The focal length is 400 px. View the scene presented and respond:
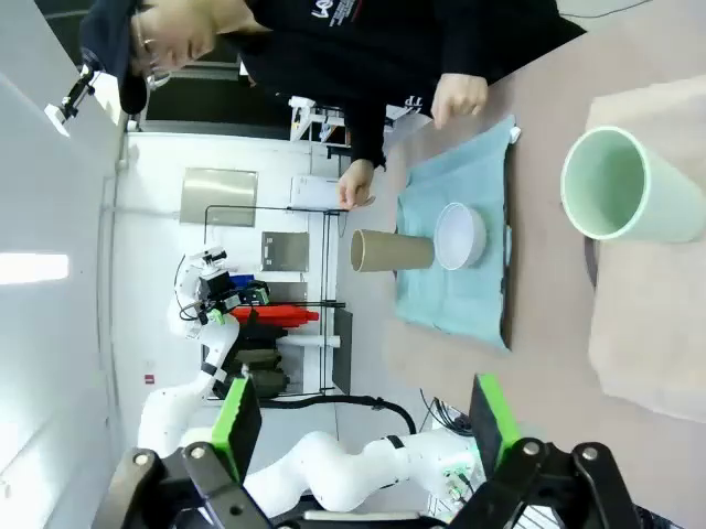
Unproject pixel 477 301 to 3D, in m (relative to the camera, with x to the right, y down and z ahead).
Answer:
(0.203, 0.049, 0.665)

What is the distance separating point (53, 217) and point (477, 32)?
3.160 m

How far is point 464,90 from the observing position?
554mm

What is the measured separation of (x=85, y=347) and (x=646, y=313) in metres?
4.030

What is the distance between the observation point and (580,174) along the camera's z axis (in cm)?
28.8

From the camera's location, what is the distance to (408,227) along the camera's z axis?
0.914 metres

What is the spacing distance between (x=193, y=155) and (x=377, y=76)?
416.7cm

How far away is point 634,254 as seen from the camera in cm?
36.6

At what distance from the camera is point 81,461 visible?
8.573 ft

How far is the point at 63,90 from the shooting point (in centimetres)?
225.2

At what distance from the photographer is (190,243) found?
420.2 centimetres

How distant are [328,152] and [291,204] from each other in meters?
0.777

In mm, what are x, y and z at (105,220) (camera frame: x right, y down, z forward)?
(-2695, -555, 3663)

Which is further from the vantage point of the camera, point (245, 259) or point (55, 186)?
point (245, 259)

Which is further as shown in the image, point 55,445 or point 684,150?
point 55,445

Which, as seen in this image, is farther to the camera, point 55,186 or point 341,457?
point 55,186

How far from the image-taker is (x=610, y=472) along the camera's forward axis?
83 millimetres

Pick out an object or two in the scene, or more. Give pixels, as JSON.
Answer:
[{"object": "green cup", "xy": [635, 197]}]
